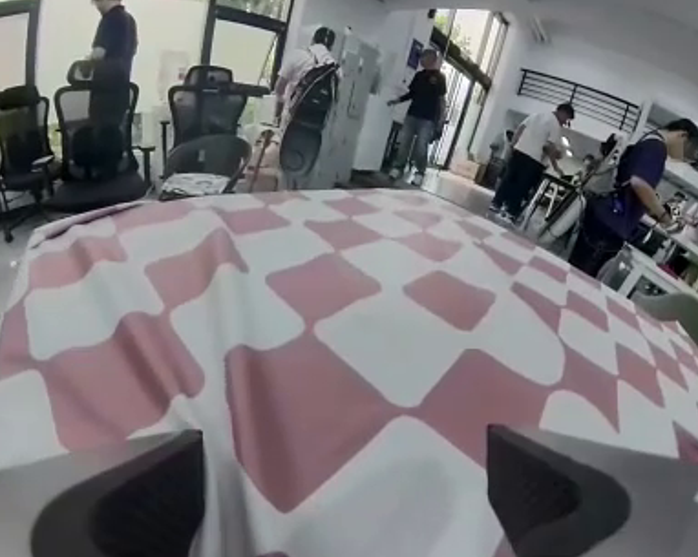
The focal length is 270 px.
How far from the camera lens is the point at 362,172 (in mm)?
3870

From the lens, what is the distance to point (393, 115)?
11.846 ft

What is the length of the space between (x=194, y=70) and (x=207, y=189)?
2.740 feet

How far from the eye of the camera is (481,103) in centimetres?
562.1

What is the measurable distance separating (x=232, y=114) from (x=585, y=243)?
2472 millimetres

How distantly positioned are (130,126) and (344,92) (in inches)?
93.37

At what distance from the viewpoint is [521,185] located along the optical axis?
291.2cm

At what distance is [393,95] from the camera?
11.247 feet

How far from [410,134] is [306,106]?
217.8 centimetres

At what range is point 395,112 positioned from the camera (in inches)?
141.52

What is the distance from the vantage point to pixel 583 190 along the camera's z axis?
4.421 feet

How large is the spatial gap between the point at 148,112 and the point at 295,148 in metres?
1.575

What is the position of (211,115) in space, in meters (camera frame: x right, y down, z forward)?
(-0.923, -1.103, 1.620)

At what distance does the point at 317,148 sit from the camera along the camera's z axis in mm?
1998

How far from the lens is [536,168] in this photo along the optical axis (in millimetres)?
2783

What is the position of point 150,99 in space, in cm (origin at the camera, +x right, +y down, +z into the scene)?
(-183.3, -169.3, 202.3)

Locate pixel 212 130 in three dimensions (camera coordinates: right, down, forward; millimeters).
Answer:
(-944, -1041, 1709)
